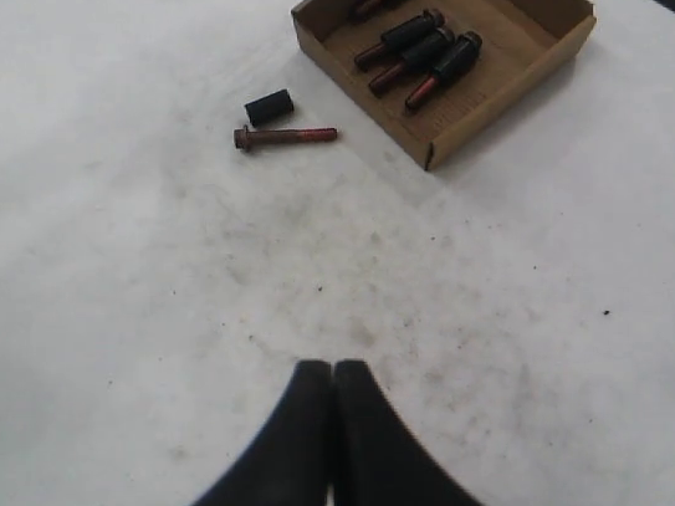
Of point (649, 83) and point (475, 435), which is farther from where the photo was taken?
point (649, 83)

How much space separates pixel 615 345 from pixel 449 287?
10.6cm

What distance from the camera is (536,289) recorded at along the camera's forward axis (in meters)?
0.395

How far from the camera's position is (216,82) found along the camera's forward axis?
467 millimetres

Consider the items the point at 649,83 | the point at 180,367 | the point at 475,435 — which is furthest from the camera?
the point at 649,83

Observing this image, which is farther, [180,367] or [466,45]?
[466,45]

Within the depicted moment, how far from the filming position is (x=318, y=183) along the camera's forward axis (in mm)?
432

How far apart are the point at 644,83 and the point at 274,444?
44.7 centimetres

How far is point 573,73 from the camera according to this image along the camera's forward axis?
0.446 meters

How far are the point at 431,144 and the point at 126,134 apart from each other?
230 mm

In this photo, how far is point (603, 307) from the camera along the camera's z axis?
1.274 feet

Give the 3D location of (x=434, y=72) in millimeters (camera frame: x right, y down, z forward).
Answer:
(70, -131, 439)

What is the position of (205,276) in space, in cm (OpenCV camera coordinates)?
(-9.0, 1.6, 41.5)

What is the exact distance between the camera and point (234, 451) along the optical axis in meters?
0.377

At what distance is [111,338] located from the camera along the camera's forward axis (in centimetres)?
40.6

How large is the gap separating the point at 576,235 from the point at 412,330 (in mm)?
127

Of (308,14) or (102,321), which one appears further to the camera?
(308,14)

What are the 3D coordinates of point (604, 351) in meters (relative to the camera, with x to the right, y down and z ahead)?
(0.165, 0.060, 0.380)

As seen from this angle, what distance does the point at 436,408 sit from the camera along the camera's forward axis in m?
0.376

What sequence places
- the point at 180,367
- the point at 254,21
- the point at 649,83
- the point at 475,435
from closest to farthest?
the point at 475,435 → the point at 180,367 → the point at 649,83 → the point at 254,21

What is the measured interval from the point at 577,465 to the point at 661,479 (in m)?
0.047

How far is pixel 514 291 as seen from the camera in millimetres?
396

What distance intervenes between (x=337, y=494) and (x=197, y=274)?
0.324m
